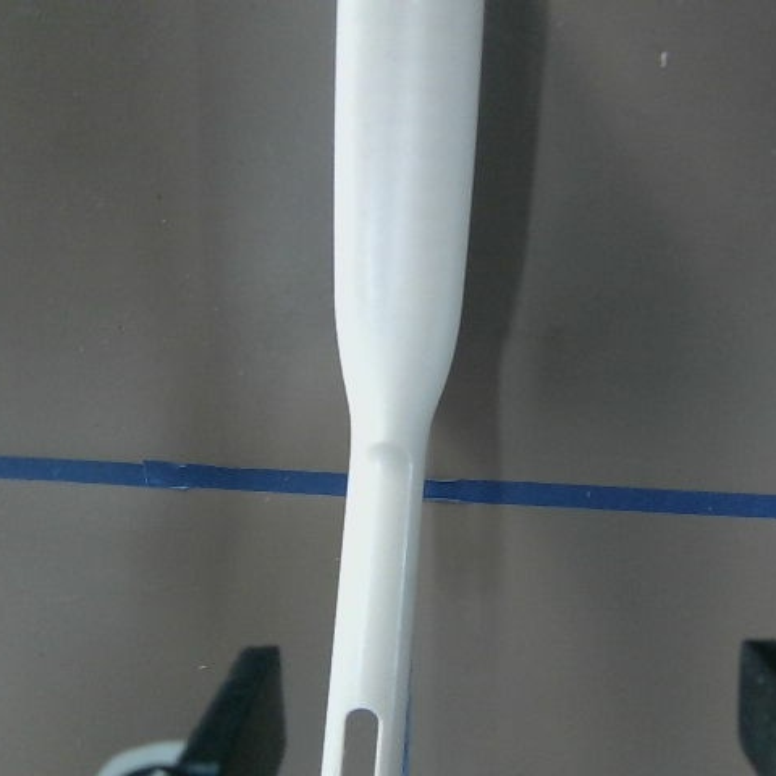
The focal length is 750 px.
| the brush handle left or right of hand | left |
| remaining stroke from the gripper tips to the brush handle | 4.5 cm |
